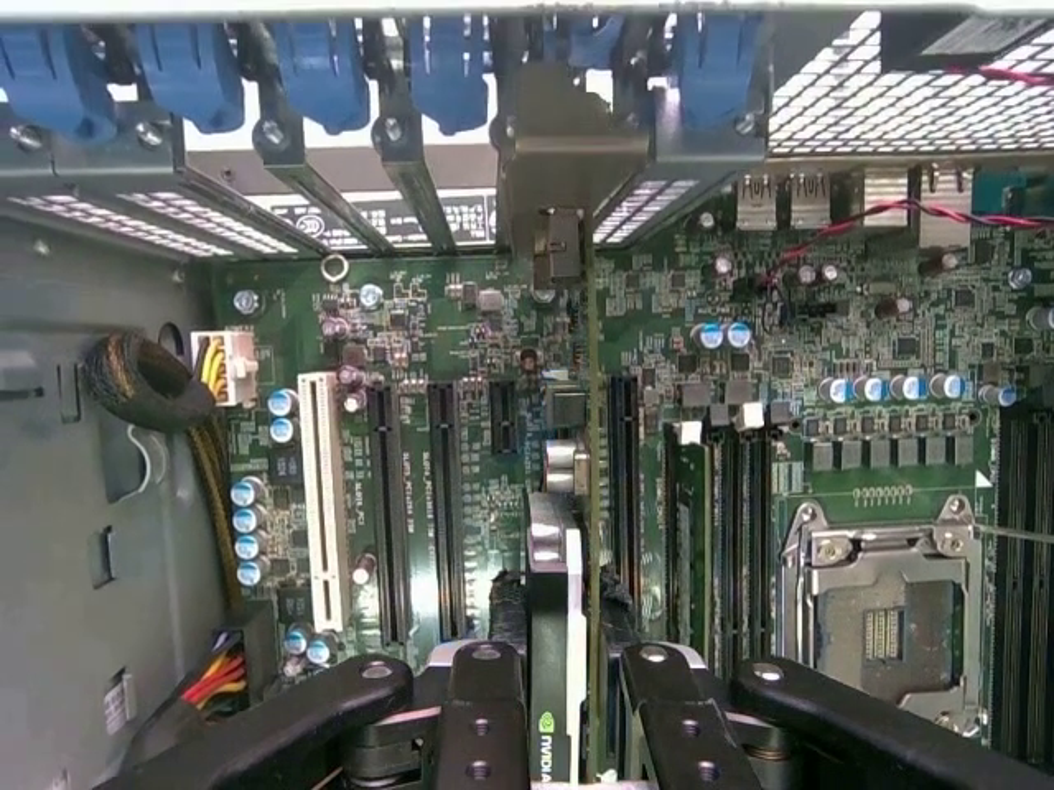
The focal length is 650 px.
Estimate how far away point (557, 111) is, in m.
0.111
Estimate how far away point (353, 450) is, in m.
0.222
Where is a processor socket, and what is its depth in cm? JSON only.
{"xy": [883, 626], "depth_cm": 23.5}
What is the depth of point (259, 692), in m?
0.208
